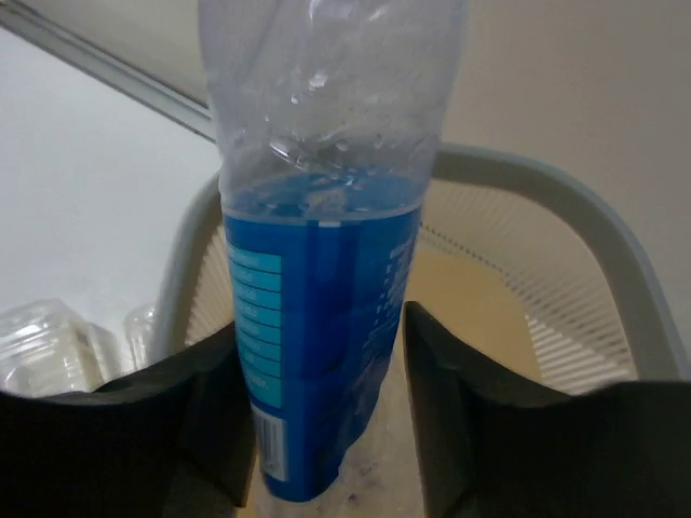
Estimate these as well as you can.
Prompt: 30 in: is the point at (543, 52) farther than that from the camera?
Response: nope

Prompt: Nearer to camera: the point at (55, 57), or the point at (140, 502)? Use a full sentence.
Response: Of the point at (55, 57) and the point at (140, 502), the one in front from the camera's view is the point at (140, 502).

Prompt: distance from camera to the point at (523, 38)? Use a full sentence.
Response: Seen from the camera, the point at (523, 38) lies at a depth of 12.9 in.

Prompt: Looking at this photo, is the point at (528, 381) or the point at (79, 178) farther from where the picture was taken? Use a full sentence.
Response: Out of the point at (528, 381) and the point at (79, 178), the one further from the camera is the point at (79, 178).

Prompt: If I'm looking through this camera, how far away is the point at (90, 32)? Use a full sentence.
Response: Measured from the camera, the point at (90, 32) is 24.9 in away.

